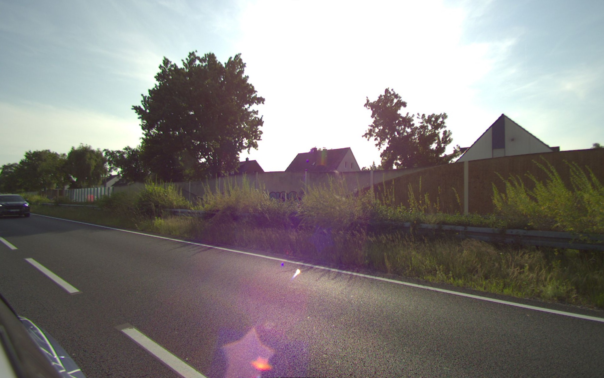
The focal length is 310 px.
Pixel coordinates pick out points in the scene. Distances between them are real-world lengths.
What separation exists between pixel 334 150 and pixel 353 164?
4.17m

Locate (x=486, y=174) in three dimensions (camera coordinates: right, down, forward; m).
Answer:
(10.56, -0.76, 17.53)

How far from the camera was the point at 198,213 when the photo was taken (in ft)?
45.6

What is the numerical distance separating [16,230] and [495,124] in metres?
41.0

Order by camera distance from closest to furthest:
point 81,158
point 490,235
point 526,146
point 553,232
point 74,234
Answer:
point 553,232 < point 490,235 < point 74,234 < point 526,146 < point 81,158

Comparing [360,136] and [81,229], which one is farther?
[360,136]

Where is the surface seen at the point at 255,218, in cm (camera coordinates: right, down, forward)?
(-153, 107, 1151)

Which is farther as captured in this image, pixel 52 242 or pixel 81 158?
pixel 81 158

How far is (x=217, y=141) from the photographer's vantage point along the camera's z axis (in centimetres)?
4292

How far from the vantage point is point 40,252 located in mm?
8430

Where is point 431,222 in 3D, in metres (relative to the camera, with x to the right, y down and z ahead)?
(3.22, 0.80, 7.54)

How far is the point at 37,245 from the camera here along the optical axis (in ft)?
31.5

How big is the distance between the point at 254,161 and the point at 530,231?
212 feet

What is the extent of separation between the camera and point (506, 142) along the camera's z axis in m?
33.9

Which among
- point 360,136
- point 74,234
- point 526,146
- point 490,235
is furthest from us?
point 526,146

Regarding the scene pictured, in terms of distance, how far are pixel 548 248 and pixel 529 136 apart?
33.5 m

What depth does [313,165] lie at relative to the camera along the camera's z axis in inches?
2147

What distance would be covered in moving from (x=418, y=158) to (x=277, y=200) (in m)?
15.3

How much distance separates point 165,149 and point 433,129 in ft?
105

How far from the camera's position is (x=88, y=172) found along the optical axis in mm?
76775

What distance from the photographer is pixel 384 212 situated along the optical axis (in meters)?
8.73

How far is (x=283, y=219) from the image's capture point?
34.1ft

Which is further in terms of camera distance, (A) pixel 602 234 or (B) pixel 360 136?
(B) pixel 360 136
